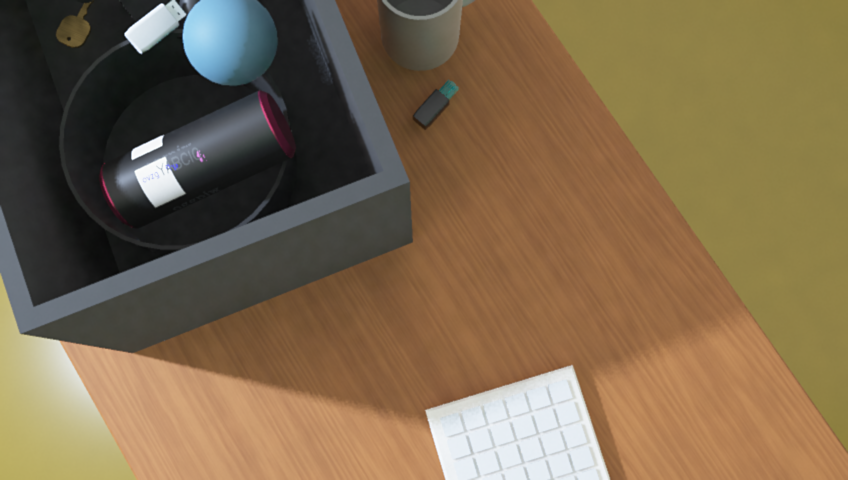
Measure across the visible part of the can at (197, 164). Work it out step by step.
Physical size ≈ 5.2 cm
Edges: (180, 127), (211, 194)
Size in the image = √((211 - 180)² + (194 - 127)²) = 74 px
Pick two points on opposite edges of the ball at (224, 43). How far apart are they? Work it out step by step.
Physical size ≈ 6.4 cm
Edges: (184, 43), (277, 43)
Size in the image = 277 - 184 = 93 px
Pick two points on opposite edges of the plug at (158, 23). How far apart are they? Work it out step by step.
Physical size ≈ 4.5 cm
Edges: (133, 43), (179, 7)
Size in the image = √((179 - 133)² + (43 - 7)²) = 58 px
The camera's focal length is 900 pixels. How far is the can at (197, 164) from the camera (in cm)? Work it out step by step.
Depth = focal length × physical size / size in the image = 900 × 5.2 / 74 = 63.2 cm
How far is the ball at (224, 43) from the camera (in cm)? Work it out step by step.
Depth = focal length × physical size / size in the image = 900 × 6.4 / 93 = 61.9 cm
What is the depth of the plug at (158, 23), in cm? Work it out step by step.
Depth = focal length × physical size / size in the image = 900 × 4.5 / 58 = 69.8 cm
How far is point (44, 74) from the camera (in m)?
0.792
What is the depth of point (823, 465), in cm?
75.7
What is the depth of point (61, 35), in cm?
81.7
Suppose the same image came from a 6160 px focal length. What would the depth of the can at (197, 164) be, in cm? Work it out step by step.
Depth = focal length × physical size / size in the image = 6160 × 5.2 / 74 = 432.9 cm
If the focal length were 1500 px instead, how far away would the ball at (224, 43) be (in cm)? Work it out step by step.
Depth = focal length × physical size / size in the image = 1500 × 6.4 / 93 = 103.2 cm
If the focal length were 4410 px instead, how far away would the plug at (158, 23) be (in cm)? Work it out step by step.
Depth = focal length × physical size / size in the image = 4410 × 4.5 / 58 = 342.2 cm
